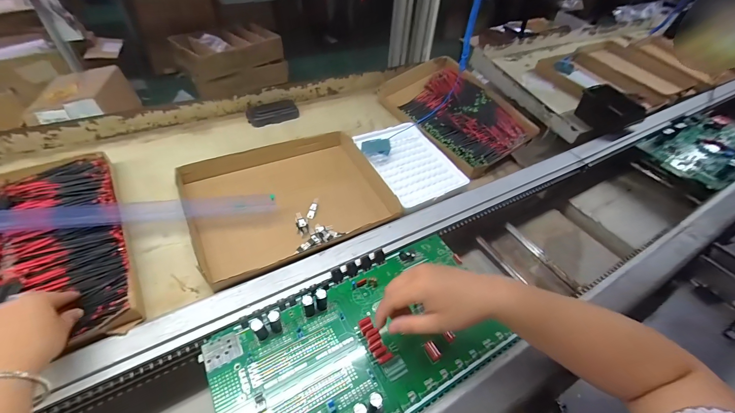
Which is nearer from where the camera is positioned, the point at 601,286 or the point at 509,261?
the point at 601,286

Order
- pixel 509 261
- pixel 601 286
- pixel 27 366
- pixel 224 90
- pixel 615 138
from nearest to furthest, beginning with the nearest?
1. pixel 27 366
2. pixel 601 286
3. pixel 509 261
4. pixel 615 138
5. pixel 224 90

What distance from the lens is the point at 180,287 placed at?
1.390 ft

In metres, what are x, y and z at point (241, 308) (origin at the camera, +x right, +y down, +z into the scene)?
(-0.159, 0.129, 0.393)

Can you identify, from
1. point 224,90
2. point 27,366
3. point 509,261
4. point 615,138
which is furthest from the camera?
point 224,90

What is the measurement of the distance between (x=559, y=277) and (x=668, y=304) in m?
0.157

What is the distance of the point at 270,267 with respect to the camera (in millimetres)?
437

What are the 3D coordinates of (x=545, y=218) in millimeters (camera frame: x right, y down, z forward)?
(402, 28, 698)

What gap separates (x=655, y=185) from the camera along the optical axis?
0.791 meters

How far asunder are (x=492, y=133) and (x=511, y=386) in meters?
0.512

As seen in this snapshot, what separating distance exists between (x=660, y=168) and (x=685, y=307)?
1.338ft

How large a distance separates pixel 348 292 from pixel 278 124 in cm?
41.4

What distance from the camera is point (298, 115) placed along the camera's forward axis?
69.4cm

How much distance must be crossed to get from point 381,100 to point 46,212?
2.080ft

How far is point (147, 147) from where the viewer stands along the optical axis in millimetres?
578

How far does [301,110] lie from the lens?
0.705 meters

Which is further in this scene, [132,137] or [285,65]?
[285,65]

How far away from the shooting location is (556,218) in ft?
2.313

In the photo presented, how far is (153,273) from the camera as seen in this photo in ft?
1.407

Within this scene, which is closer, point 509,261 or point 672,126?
point 509,261

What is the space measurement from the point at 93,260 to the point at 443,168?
58.1 centimetres

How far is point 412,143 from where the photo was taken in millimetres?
659

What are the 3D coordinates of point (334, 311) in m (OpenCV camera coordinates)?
(-0.043, 0.138, 0.409)
